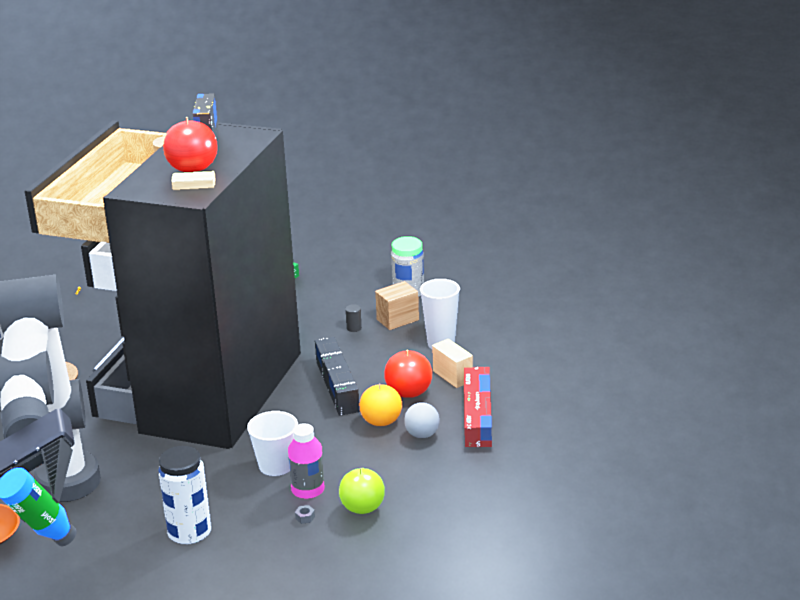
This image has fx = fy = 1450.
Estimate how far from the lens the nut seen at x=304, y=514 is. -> 218 centimeters
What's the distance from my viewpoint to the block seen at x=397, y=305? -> 265 centimeters
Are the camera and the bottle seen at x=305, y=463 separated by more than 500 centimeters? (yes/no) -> No
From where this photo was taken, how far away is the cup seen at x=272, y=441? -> 225 centimeters
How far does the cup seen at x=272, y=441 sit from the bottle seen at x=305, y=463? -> 7 centimeters
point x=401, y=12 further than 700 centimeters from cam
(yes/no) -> No
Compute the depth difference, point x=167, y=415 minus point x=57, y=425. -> 47 centimeters
